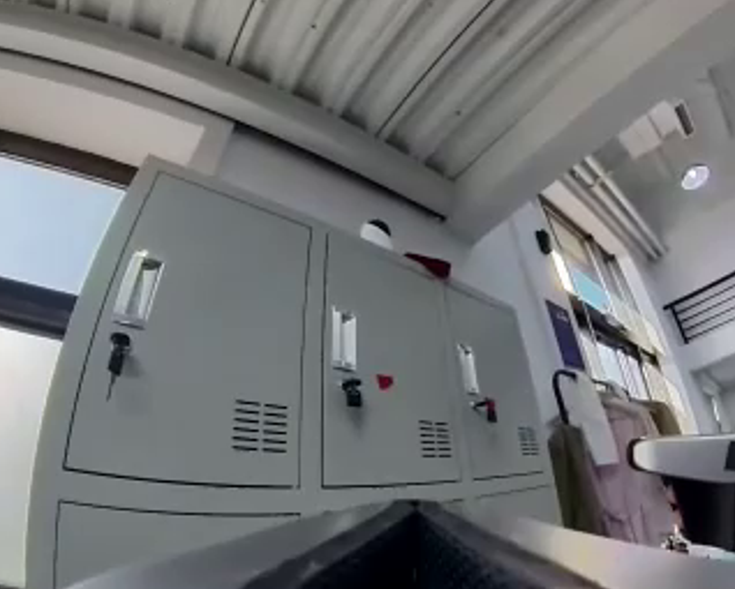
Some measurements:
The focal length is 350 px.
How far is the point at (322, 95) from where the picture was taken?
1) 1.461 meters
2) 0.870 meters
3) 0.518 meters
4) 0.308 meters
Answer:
1
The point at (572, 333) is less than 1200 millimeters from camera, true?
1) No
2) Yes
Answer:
1
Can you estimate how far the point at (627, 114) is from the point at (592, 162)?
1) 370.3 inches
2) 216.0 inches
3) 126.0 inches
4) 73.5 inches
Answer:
3
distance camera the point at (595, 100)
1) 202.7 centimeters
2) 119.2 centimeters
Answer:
2
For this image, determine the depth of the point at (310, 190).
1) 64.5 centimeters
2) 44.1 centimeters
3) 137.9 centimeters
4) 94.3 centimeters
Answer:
3
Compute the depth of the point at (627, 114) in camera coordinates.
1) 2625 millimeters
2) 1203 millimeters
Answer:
2
